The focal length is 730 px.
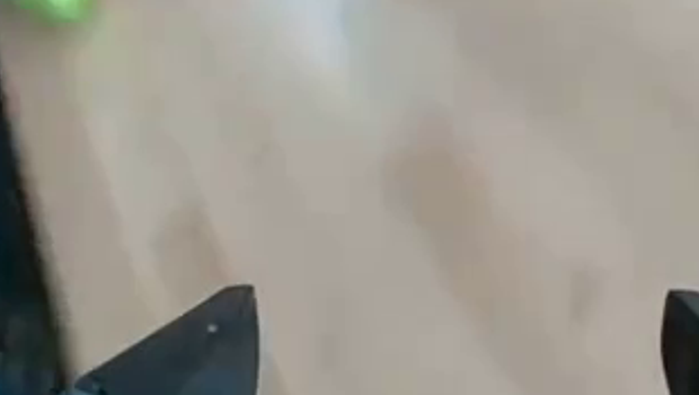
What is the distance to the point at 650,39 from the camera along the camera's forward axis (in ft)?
1.309

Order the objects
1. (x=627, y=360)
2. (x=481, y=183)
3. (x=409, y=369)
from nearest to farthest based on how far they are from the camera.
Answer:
(x=627, y=360) < (x=409, y=369) < (x=481, y=183)

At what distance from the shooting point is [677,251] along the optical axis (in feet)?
1.088

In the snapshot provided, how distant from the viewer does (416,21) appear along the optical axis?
18.12 inches

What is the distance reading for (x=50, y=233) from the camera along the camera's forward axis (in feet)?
1.503

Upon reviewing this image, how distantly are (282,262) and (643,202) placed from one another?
18.9 centimetres

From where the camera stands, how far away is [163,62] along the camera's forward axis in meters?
0.510

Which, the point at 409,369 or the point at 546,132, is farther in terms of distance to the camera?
the point at 546,132

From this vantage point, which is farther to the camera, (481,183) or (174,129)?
(174,129)

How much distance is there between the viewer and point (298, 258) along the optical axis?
39.4cm

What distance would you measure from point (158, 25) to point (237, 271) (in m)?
0.220

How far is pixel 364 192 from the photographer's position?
40.3cm

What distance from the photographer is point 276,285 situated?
1.278ft

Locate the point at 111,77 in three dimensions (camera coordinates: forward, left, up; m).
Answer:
(0.517, 0.161, 0.082)

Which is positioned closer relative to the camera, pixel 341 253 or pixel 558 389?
pixel 558 389

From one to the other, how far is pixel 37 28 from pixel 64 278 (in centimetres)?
23.4

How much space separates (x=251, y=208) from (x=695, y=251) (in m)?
0.236

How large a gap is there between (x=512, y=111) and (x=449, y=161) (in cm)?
4.6

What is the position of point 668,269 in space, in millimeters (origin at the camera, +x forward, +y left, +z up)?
(329, -149, -34)

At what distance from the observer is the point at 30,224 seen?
0.468m

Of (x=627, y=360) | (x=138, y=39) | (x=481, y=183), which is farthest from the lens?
(x=138, y=39)

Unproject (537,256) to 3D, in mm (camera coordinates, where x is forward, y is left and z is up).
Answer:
(353, -93, -29)

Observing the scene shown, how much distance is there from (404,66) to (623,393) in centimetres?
22.9
